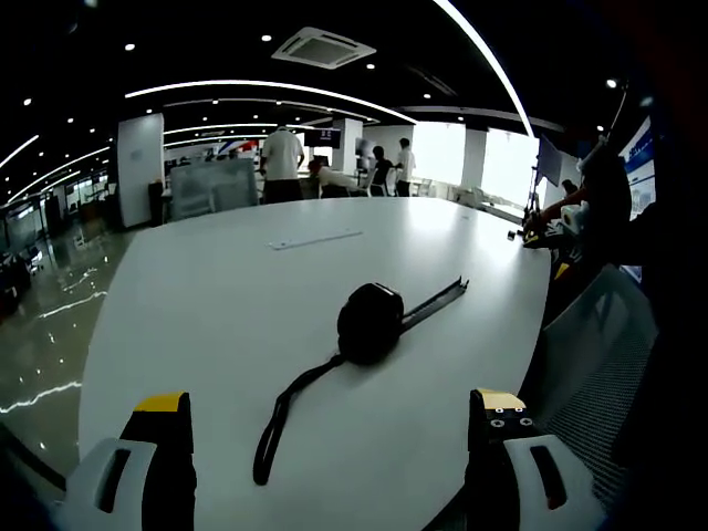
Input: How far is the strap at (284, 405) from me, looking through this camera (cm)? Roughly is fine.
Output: 21 cm.
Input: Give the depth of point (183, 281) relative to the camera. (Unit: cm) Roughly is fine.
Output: 40 cm.
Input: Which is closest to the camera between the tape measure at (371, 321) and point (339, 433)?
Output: Point (339, 433).
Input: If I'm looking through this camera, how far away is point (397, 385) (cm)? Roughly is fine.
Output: 24 cm.
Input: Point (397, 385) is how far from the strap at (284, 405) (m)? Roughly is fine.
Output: 0.13 m.
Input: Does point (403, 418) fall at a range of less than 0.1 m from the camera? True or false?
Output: False.
